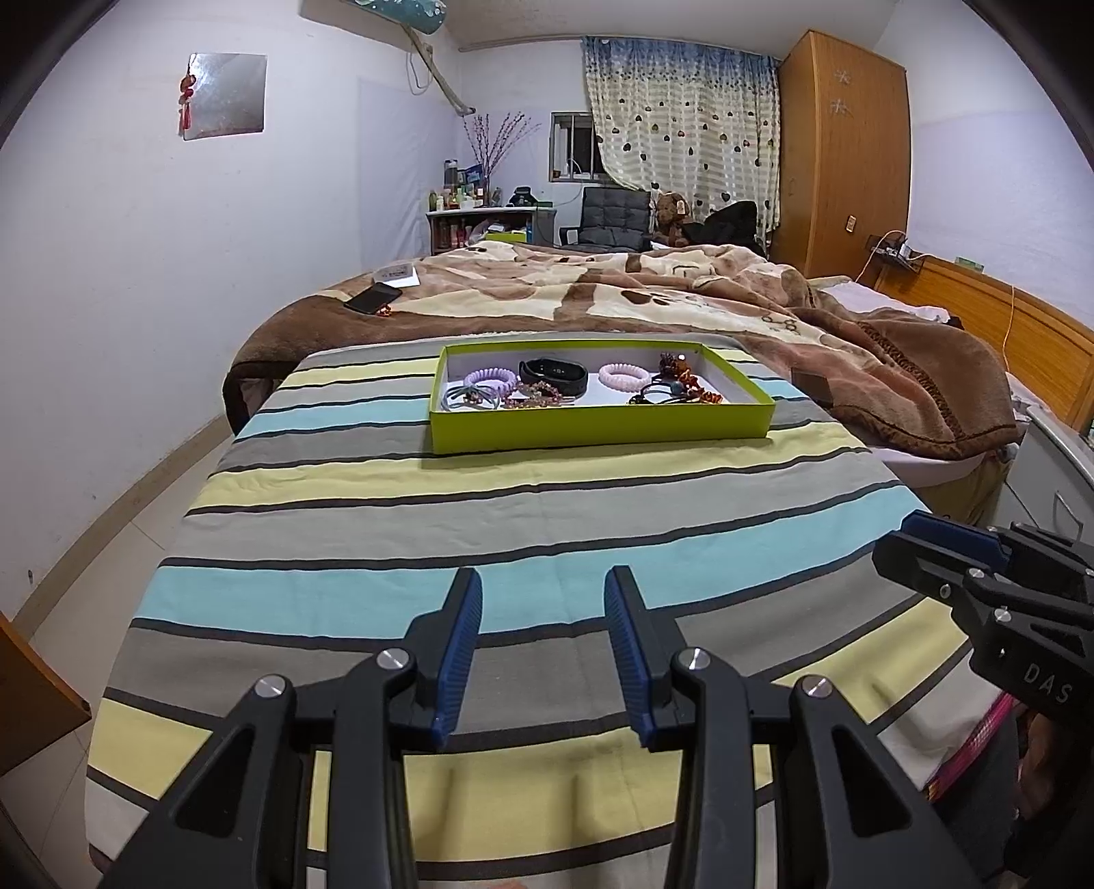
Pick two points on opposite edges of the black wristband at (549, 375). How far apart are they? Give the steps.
Real span: about 6.5 cm
Endpoints: (518, 369), (587, 383)
Span in pixels = sqrt((587 - 518)^2 + (383 - 369)^2) = 70 px
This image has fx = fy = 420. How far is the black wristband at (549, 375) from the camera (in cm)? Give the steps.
Depth = focal length * real span / span in pixels = 420 * 6.5 / 70 = 39.0 cm
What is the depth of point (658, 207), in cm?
215.5
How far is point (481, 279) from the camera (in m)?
1.089
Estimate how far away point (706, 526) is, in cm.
23.8
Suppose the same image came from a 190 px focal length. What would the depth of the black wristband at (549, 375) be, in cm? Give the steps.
Depth = focal length * real span / span in pixels = 190 * 6.5 / 70 = 17.6 cm
